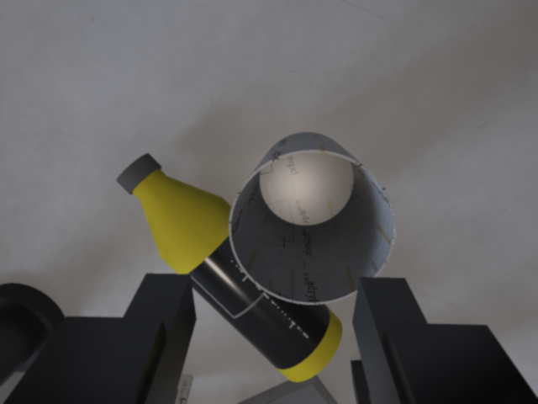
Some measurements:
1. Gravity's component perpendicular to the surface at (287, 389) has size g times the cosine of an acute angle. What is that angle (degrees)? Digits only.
89
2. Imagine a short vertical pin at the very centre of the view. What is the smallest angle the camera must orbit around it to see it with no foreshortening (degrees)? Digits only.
72
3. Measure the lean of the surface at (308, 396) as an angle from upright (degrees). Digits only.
90
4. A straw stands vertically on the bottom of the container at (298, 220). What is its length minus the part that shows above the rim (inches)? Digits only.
4
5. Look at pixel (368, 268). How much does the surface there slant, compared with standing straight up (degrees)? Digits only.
1
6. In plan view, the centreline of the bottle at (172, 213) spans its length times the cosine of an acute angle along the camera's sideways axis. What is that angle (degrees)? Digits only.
48
